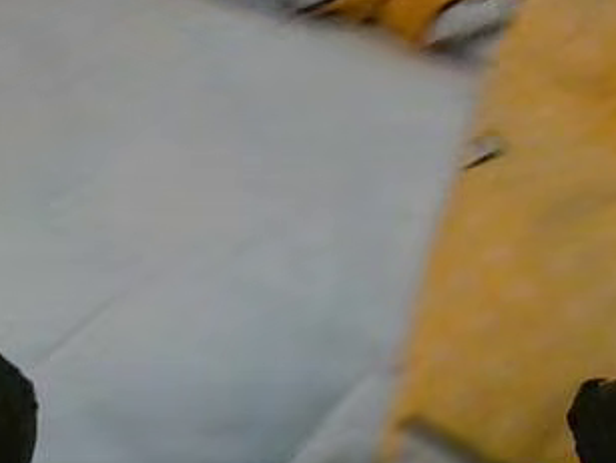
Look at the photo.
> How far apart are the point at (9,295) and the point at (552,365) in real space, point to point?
10.5 inches.
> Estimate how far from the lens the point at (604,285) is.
16.7 inches.
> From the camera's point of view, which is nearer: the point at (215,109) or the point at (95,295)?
The point at (95,295).
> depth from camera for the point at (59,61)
24.7 inches.
